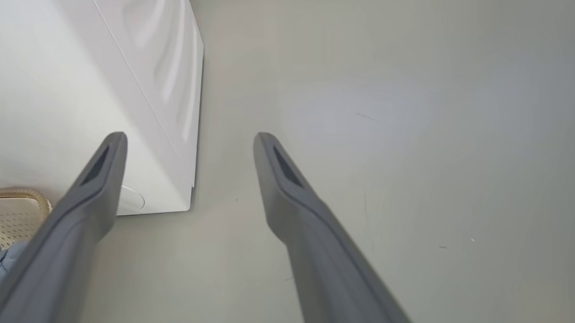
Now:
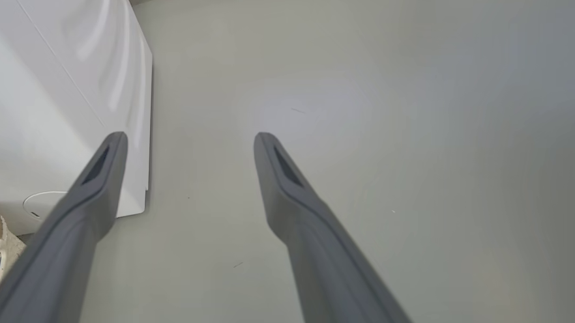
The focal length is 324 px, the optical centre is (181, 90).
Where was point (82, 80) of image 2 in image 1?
[139, 69]
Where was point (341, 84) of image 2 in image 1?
[418, 91]
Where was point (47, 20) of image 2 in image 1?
[109, 3]
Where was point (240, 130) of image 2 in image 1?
[297, 133]
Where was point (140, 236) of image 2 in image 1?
[185, 235]
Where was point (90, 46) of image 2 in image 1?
[148, 33]
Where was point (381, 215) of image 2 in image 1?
[462, 245]
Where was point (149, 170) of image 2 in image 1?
[196, 167]
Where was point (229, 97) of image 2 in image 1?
[286, 96]
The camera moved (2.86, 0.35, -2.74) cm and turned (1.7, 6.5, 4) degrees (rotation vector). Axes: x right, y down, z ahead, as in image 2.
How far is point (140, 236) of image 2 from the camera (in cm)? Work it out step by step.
In image 1: (185, 235)
Lens distortion: small
With the camera's turn undone = (185, 235) rotated by (-1.7, -6.5, -4) degrees = (159, 248)
Shift in x = 159 - 140 = 19 px
Pixels from centre = 159 - 181 = -22 px
Depth = (focal length * move right - pixels from centre * move ahead) / shift = (324 * 2.86 - (-22) * (-2.74)) / 19 = (926.64 - 60.28) / 19 = 866.36 / 19 = 45.6 cm
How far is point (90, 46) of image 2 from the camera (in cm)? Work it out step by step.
In image 1: (148, 33)
Lens distortion: small
With the camera's turn undone = (148, 33) rotated by (-1.7, -6.5, -4) degrees = (107, 46)
Shift in x = 107 - 90 = 17 px
Pixels from centre = 107 - 181 = -74 px
Depth = (focal length * move right - pixels from centre * move ahead) / shift = (324 * 2.86 - (-74) * (-2.74)) / 17 = (926.64 - 202.76) / 17 = 723.88 / 17 = 42.6 cm
